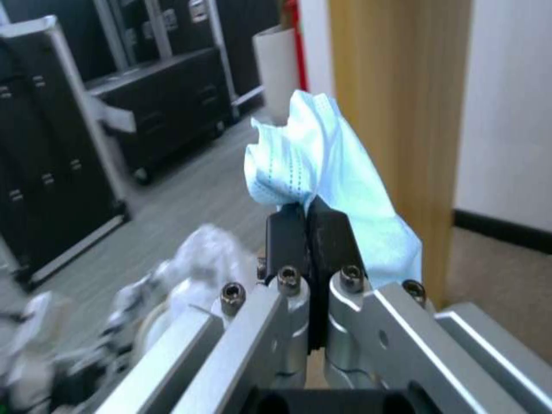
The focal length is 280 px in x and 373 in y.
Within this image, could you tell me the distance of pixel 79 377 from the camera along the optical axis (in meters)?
0.302

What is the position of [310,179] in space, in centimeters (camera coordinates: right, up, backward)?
(1.6, 0.9, -13.0)

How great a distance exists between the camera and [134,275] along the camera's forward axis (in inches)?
44.22

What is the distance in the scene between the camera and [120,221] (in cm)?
147.6

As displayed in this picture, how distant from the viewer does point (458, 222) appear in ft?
2.972

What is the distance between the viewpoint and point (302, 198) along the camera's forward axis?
131 mm

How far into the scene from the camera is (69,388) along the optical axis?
11.58 inches

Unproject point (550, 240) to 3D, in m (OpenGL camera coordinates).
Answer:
(0.747, -0.070, -0.752)

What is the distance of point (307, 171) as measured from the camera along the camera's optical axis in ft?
0.427

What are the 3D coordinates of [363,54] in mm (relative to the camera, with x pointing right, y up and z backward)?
(80, 104, -256)

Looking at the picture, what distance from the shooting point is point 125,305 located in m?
0.363

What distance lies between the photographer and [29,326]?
289 millimetres
